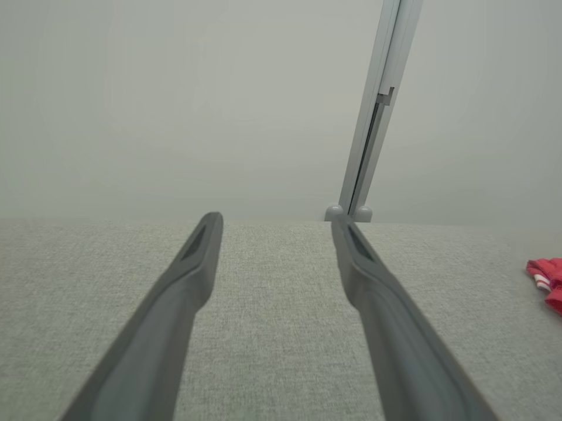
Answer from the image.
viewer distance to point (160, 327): 0.06 meters
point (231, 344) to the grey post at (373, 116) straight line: 0.53 meters
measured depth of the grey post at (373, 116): 0.58 meters
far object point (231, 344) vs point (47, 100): point (47, 100)
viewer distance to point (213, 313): 0.20 meters
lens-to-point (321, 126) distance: 0.56 meters
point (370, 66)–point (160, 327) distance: 0.57 meters
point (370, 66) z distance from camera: 0.51 meters
